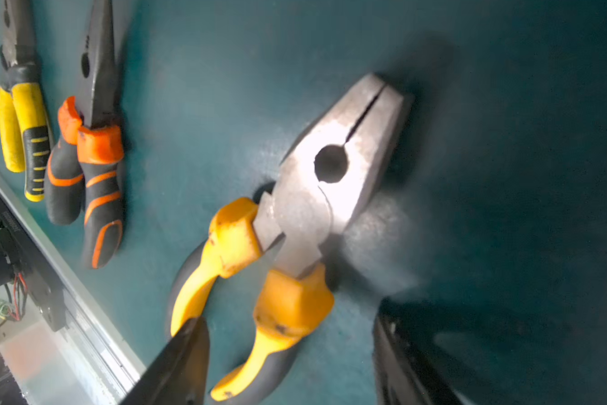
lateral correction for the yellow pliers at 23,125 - 17.1 centimeters left.
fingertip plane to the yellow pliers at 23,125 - 12.5 centimeters.
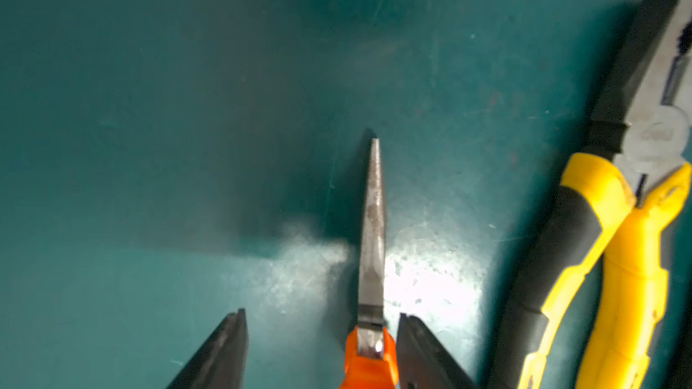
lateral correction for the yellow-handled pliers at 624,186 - 10.0 centimeters right.
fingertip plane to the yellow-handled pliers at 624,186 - 1.8 centimeters.
